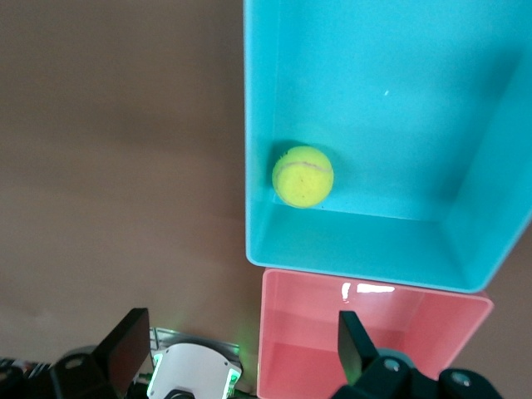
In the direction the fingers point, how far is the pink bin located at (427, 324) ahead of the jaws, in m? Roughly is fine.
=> 0.26 metres.
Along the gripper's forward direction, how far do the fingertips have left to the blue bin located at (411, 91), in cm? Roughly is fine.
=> 15 centimetres.
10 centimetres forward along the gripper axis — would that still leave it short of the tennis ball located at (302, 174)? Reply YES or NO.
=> YES.
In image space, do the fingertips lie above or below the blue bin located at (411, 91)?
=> Below.
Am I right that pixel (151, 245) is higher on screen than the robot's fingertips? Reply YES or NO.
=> YES.
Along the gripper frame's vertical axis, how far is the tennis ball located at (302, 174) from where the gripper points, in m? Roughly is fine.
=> 0.07 metres up.
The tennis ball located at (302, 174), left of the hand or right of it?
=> Right.
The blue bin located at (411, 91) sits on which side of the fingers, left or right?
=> Right.
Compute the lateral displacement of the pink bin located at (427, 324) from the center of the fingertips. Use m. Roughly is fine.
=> 0.23 metres right.
